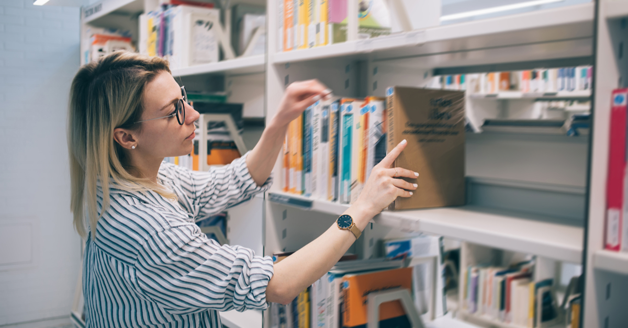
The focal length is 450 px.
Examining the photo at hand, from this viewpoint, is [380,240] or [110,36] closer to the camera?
[380,240]

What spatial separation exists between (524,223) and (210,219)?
1626mm

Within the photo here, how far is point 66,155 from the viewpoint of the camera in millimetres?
3307

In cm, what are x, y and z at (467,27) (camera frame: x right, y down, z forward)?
(32, -28, 93)

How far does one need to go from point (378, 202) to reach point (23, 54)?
332cm

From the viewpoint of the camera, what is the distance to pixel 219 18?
222 cm

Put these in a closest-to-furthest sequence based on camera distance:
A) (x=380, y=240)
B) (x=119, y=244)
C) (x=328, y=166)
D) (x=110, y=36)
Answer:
(x=119, y=244), (x=328, y=166), (x=380, y=240), (x=110, y=36)

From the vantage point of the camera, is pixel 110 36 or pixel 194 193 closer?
pixel 194 193

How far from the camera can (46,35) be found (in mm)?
3369

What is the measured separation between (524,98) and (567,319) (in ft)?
2.19

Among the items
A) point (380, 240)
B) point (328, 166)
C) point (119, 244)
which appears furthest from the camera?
point (380, 240)

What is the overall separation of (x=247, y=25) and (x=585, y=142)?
1630 mm

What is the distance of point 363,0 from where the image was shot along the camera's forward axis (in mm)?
1263

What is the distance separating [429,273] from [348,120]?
689 millimetres

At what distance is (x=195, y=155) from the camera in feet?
6.70

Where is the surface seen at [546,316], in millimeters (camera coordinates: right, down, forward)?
(697, 459, 1340)

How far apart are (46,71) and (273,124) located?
280cm

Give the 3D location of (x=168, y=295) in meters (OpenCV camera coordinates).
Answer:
(-0.34, 0.31, 1.04)

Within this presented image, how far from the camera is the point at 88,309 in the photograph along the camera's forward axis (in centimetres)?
130

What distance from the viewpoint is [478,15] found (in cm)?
168

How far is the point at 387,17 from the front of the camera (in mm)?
1332

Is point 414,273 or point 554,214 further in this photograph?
point 414,273

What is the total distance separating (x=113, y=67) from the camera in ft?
4.02
